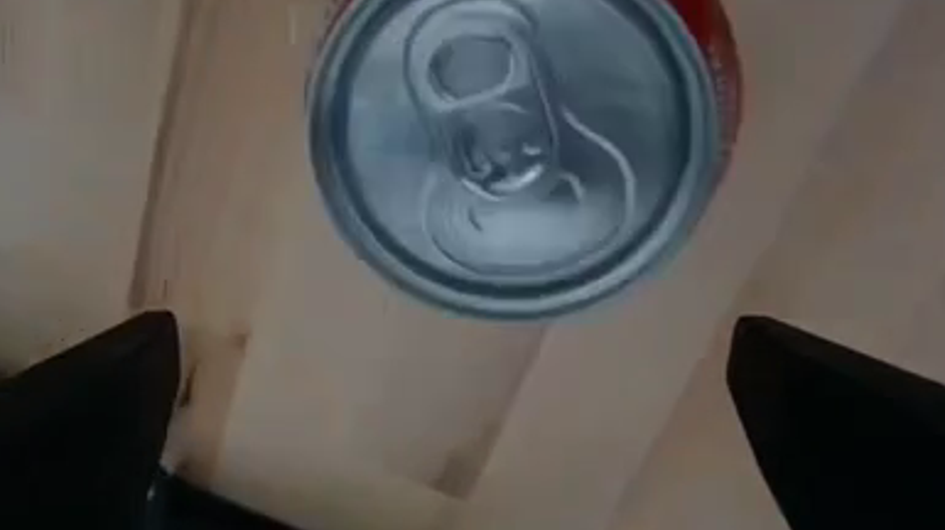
The sideways correction needed to align the end effector with the red can is 0.7 centimetres right.
In the pointing direction, the distance still to close between the jaws and the red can is 0.5 centimetres.
To face the red can head-on, the arm should shift in its camera frame up.
